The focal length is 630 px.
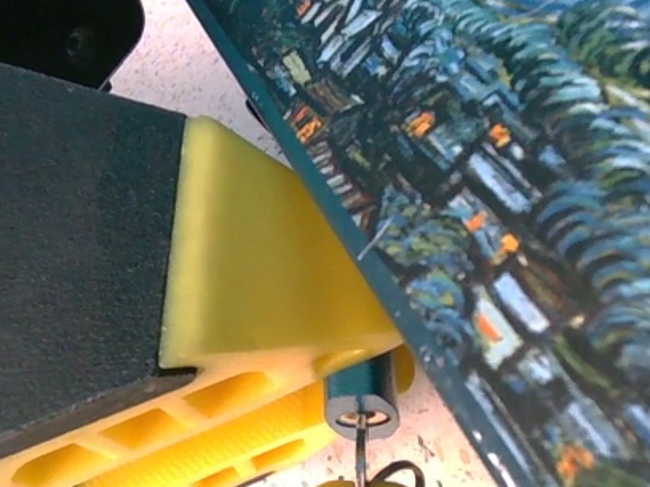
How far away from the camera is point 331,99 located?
81mm

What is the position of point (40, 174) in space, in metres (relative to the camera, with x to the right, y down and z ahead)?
(-0.036, -0.009, 0.080)

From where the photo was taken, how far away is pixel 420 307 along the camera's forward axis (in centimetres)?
6.1

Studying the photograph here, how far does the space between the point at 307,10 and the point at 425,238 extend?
45 millimetres

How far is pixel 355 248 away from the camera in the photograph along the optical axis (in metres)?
0.070

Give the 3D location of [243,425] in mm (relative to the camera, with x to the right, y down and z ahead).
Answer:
(-14, 31, 104)

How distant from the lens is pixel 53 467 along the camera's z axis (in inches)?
3.19

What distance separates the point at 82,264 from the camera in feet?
0.243

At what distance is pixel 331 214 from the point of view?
2.92 inches

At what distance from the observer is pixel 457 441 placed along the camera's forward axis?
0.448ft

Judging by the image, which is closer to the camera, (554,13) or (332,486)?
(554,13)

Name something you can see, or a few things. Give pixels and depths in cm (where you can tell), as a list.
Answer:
- padlock [361, 403]: 8.9 cm
- thin silvery key [361, 463]

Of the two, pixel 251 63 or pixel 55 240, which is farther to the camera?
pixel 251 63

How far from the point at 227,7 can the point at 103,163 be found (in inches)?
1.64

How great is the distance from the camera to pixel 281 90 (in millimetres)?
89

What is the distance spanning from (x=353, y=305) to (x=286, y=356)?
12 millimetres

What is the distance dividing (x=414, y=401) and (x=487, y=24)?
101mm
